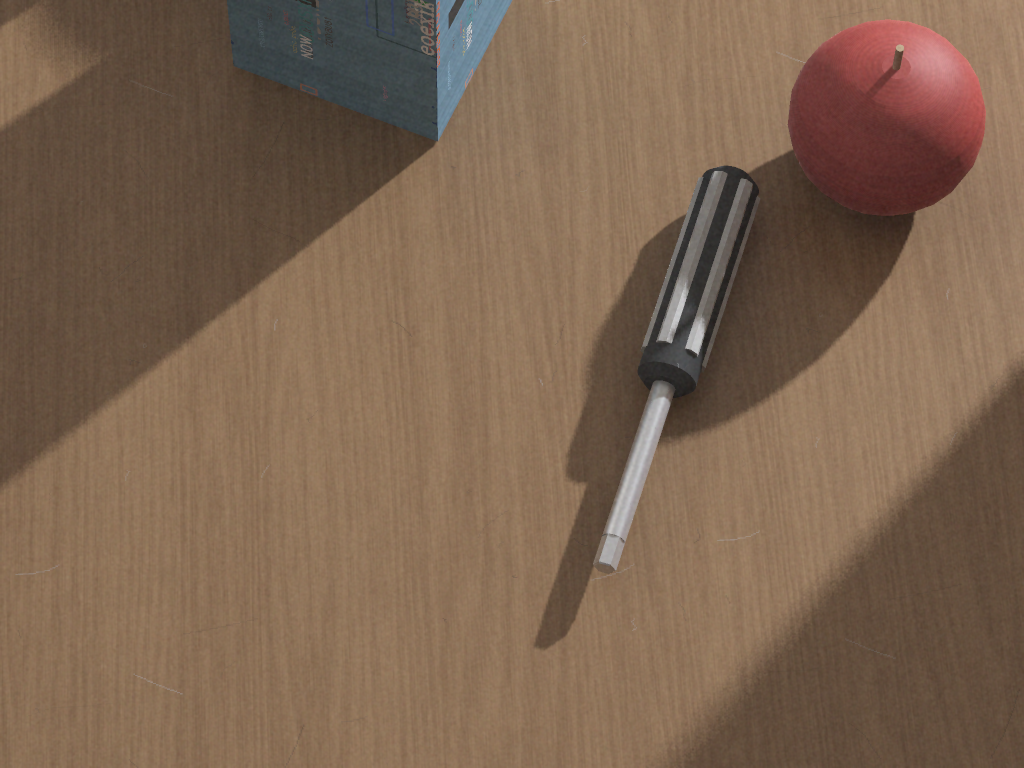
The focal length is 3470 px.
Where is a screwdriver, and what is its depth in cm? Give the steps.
Pixel: (683, 327)
Edge pixels: (641, 360), (697, 379)
Size in pixels = √((697 - 641)² + (379 - 360)²) = 59 px
Physical size ≈ 1.8 cm
Distance = focal length · physical size / size in pixels = 3470 · 1.8 / 59 = 105.9 cm
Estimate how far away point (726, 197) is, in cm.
107.9
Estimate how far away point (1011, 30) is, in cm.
113.4
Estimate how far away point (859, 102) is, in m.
1.06
